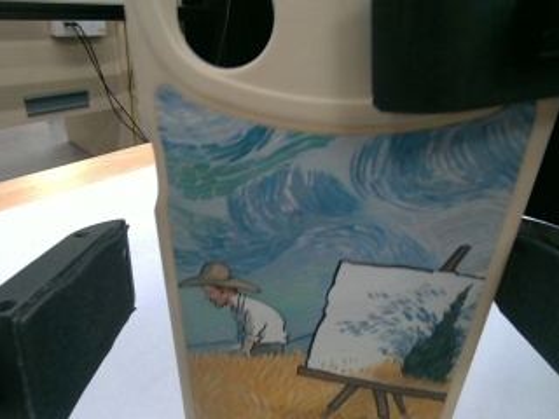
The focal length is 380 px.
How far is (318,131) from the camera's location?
0.069 m

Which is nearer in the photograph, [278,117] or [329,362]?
[278,117]

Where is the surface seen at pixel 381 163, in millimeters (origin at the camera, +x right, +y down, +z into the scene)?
(19, -9, 71)

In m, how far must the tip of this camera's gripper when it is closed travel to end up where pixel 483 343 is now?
0.190

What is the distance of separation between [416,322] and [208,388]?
0.058 meters

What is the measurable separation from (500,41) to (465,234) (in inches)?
1.64

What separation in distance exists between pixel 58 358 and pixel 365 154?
0.066 meters

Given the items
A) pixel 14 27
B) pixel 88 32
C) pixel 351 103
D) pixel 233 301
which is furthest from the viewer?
pixel 88 32

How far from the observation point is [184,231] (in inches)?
3.15

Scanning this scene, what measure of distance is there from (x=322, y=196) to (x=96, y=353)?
5.7 centimetres

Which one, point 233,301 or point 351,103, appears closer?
point 351,103

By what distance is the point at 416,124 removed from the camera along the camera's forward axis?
6.8 cm

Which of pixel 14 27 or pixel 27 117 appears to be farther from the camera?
pixel 27 117

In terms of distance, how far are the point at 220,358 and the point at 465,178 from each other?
0.072m

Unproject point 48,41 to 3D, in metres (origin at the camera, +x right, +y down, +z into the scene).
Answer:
(-0.728, -0.530, 1.169)

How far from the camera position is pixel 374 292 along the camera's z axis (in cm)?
8.7

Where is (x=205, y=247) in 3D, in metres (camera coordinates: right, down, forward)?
(-0.016, 0.008, 0.082)

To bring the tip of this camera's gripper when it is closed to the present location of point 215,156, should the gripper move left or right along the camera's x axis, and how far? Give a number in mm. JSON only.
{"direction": "left", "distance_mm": 20}

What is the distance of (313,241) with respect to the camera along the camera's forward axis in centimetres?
8.0

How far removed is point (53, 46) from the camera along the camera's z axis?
3.899 feet

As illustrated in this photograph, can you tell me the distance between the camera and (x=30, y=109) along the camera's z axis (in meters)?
1.230

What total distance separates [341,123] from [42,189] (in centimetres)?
40.1

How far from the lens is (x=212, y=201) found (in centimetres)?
7.6

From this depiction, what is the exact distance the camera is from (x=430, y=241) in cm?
8.1

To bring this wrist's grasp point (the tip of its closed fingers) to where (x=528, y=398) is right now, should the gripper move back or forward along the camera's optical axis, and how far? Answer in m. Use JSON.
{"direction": "forward", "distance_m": 0.094}

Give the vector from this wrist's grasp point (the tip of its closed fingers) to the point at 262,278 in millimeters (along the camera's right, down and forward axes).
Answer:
(-11, 8, -28)

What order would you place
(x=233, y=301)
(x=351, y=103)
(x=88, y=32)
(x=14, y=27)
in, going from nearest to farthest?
(x=351, y=103) < (x=233, y=301) < (x=14, y=27) < (x=88, y=32)
